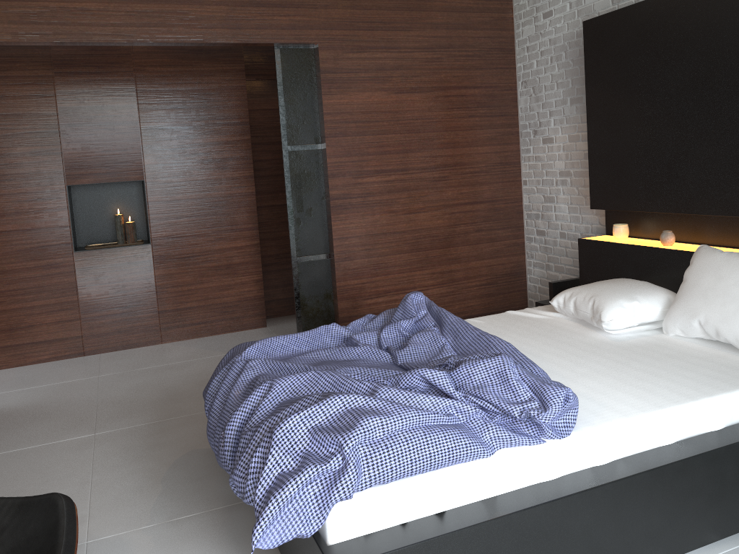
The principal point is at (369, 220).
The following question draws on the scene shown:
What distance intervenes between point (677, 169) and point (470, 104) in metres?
1.68

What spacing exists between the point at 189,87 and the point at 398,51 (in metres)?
1.76

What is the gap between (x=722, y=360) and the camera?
2489mm

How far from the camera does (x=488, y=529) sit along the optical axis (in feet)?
5.53

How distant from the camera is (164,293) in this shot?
5031 millimetres

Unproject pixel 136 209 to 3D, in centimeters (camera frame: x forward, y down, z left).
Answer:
(526, -9, 193)

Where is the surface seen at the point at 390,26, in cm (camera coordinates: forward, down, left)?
(430, -131, -14)

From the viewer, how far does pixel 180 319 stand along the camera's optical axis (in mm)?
5085

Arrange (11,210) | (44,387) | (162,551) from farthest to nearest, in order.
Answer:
1. (11,210)
2. (44,387)
3. (162,551)

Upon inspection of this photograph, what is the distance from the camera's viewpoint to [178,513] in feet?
8.10

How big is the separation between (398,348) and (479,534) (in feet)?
3.46

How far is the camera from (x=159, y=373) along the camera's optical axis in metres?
4.28

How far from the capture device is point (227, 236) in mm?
5191

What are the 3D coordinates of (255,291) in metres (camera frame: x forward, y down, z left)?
(5.30, 0.60, 0.95)

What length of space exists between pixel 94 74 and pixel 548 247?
3575mm

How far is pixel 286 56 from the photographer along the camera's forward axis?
415cm

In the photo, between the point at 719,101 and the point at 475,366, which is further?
the point at 719,101

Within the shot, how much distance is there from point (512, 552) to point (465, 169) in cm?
314

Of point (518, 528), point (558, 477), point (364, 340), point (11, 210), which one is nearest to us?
point (518, 528)

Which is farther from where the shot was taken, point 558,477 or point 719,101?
point 719,101

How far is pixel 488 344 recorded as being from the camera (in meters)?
2.38

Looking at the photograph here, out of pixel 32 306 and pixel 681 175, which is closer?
pixel 681 175

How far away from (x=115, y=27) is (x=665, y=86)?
3024 millimetres
